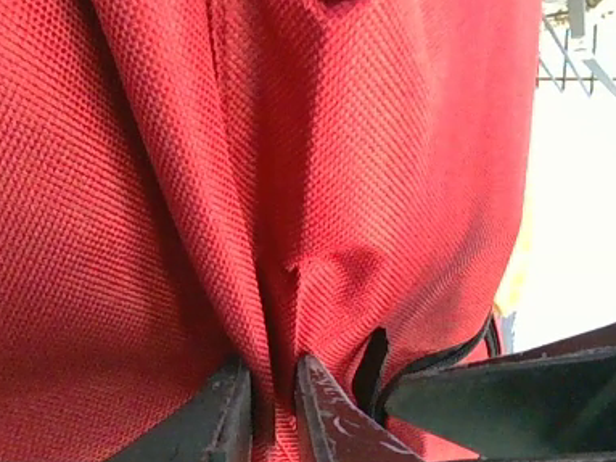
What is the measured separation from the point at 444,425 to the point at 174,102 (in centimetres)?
12.8

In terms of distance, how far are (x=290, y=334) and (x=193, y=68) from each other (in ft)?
0.188

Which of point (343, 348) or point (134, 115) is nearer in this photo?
point (134, 115)

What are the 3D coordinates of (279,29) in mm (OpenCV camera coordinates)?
(-5, -37, 119)

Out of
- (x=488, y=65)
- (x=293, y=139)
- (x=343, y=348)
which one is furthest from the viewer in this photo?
(x=488, y=65)

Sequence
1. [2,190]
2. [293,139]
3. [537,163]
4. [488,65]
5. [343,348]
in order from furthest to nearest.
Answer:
1. [537,163]
2. [488,65]
3. [343,348]
4. [293,139]
5. [2,190]

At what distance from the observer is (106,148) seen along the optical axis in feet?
0.360

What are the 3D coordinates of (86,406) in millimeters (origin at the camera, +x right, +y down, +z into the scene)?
(-46, 37, 126)

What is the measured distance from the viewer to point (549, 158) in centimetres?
85.0

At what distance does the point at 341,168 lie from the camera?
0.413ft

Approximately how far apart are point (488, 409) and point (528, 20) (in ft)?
0.395

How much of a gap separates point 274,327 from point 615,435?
0.357ft

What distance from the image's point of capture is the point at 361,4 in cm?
11.9

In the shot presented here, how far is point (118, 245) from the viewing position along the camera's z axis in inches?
4.53

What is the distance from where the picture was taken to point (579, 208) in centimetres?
82.5

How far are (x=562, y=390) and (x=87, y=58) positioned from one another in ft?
0.483

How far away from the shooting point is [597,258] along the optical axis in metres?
0.810

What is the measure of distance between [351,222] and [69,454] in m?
0.078

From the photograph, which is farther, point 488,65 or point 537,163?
point 537,163

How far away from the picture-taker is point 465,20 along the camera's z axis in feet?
0.565

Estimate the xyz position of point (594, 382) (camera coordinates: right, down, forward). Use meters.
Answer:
(0.079, 0.042, 0.172)

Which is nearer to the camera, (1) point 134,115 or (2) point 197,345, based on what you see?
(1) point 134,115

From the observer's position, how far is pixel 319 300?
138 mm
